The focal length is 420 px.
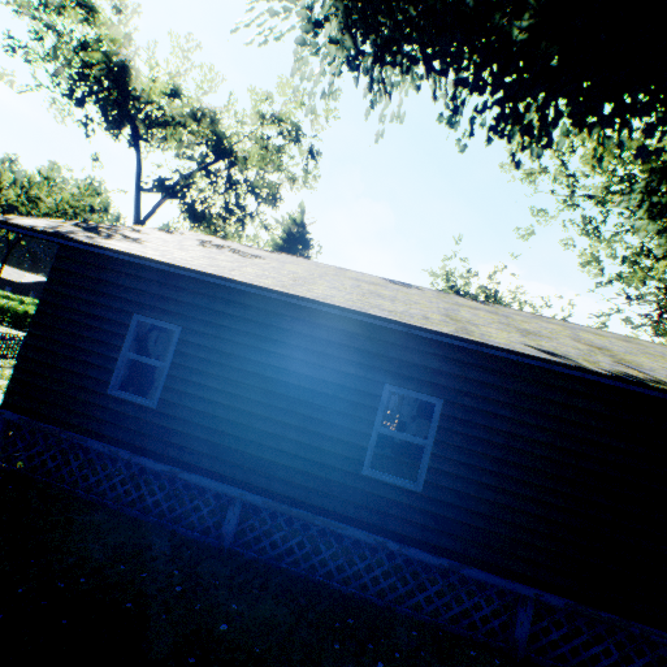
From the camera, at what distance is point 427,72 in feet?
29.8

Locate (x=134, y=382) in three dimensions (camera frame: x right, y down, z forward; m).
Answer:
(-5.77, 1.43, 12.04)

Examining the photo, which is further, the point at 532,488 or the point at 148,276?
the point at 148,276

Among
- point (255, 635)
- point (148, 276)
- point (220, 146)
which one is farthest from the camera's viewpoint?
point (220, 146)

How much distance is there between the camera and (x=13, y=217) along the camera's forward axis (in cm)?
774

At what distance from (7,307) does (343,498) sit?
41.7 metres

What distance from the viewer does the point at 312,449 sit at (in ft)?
24.2

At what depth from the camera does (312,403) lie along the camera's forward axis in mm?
7485

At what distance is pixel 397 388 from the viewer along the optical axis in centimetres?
735

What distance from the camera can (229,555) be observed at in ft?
23.3

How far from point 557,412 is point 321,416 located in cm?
397

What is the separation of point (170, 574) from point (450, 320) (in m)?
5.91

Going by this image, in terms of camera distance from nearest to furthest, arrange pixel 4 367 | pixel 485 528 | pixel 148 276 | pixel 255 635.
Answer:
pixel 255 635 → pixel 485 528 → pixel 148 276 → pixel 4 367

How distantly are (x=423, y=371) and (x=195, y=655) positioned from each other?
5029 mm

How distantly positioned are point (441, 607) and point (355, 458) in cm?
272

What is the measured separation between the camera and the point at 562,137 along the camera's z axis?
35.4 feet

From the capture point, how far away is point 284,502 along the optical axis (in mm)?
7309

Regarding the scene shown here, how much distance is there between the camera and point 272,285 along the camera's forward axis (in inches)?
266

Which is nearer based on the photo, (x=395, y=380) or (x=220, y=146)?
(x=395, y=380)

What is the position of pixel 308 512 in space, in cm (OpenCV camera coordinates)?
(-42, 308, 721)

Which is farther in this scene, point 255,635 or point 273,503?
point 273,503

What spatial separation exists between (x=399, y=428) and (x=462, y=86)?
12220 millimetres

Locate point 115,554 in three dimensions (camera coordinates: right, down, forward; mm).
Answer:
(-3265, 3301, 6264)
